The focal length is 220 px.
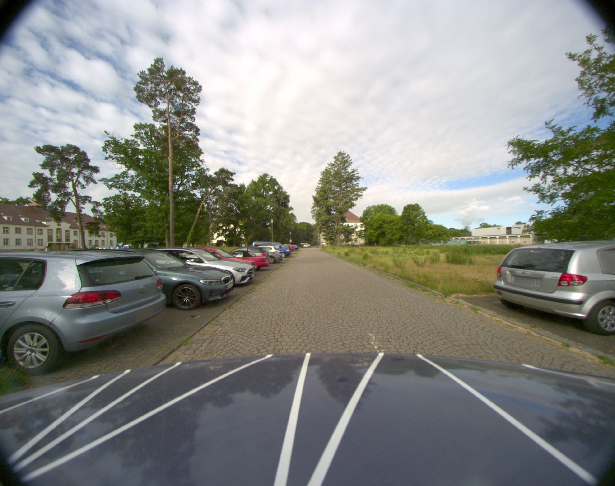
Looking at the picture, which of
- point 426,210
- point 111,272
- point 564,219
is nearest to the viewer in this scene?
point 111,272

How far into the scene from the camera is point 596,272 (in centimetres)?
349

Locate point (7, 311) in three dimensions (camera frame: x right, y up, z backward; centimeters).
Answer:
(-355, -78, -254)

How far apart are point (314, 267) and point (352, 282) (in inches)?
219

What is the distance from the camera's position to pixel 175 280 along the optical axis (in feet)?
17.1

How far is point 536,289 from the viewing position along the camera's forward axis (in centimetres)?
393

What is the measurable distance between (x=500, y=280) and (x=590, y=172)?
5.74m

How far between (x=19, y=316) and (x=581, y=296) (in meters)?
7.81

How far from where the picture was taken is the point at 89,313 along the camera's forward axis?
2.81 m

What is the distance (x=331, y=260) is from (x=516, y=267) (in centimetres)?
1503

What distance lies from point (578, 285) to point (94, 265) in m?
7.79

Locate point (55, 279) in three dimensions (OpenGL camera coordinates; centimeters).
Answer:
(-321, -43, -274)

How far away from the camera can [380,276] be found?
35.0 feet

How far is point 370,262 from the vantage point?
15635 millimetres

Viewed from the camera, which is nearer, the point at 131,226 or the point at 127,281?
the point at 127,281

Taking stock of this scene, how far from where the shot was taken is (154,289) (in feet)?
12.8

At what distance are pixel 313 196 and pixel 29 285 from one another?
67627mm

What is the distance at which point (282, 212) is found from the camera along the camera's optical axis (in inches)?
3128

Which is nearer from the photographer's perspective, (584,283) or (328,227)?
(584,283)

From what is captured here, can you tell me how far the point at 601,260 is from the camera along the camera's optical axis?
357 centimetres

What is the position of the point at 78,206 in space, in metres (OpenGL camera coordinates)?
(-45.28, 7.68, -42.55)

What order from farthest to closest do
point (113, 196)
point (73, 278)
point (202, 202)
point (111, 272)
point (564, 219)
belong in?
point (113, 196)
point (202, 202)
point (564, 219)
point (111, 272)
point (73, 278)
